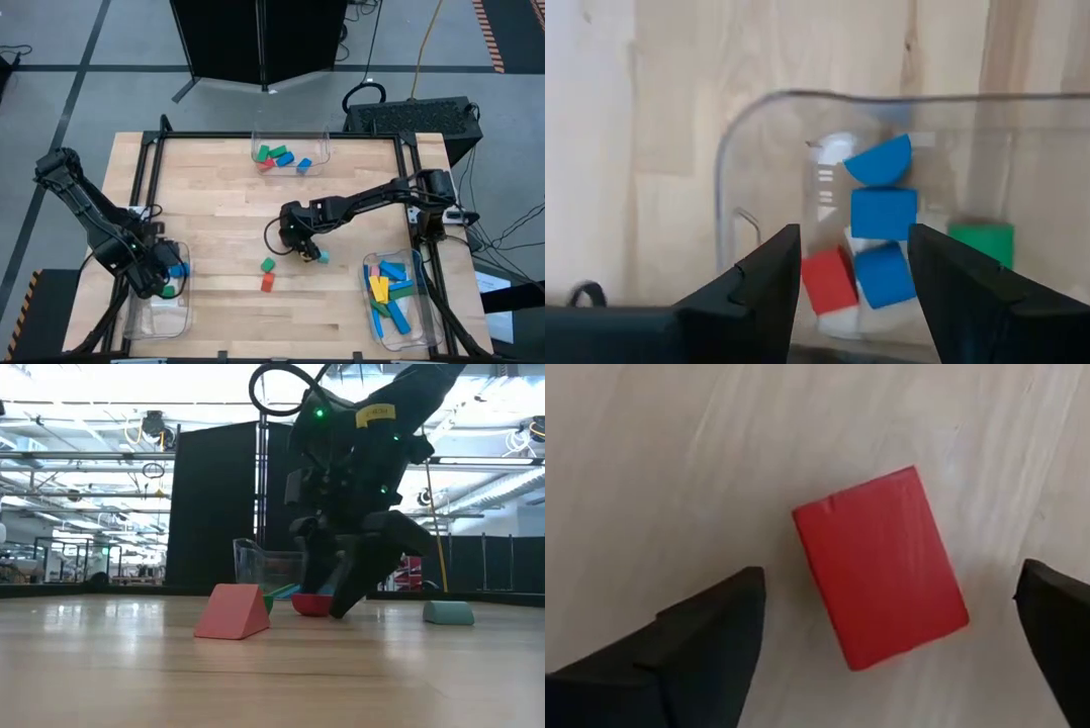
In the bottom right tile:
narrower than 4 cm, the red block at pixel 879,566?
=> yes
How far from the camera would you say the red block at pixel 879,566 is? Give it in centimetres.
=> I'd say 9.4 cm.
